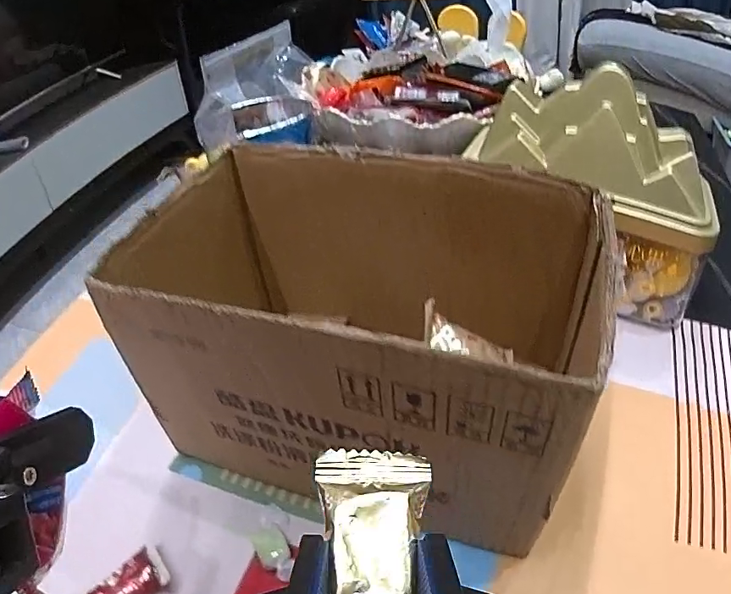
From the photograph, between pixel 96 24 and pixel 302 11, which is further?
pixel 302 11

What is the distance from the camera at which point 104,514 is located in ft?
0.95

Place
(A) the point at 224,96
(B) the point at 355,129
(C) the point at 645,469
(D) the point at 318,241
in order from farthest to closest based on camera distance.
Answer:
(A) the point at 224,96 > (B) the point at 355,129 > (D) the point at 318,241 > (C) the point at 645,469

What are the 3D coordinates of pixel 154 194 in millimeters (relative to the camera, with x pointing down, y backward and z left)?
(-373, -1649, 702)

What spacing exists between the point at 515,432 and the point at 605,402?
194 mm

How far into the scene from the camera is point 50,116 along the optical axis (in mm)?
1349

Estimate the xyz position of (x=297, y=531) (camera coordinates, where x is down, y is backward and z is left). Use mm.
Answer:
(133, -276, 40)

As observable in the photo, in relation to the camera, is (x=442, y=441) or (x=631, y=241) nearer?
(x=442, y=441)

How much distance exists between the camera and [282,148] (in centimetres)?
31.7

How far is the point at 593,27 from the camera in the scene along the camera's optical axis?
1.63 m

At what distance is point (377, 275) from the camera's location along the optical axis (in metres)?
0.35

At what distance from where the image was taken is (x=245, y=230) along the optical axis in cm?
36.1

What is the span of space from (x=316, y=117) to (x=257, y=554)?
0.41 metres

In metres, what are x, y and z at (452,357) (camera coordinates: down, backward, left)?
(0.019, -0.167, -0.028)

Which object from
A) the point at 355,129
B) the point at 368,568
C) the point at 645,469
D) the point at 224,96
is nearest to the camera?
the point at 368,568

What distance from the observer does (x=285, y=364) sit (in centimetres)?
20.4

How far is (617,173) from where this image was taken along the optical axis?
344 millimetres

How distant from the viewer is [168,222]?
0.932 ft

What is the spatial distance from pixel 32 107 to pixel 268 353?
1698mm

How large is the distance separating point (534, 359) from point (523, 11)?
7.946 feet

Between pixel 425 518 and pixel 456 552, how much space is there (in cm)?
3.2

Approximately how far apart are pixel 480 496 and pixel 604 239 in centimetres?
13.4

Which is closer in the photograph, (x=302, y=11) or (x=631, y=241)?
(x=631, y=241)
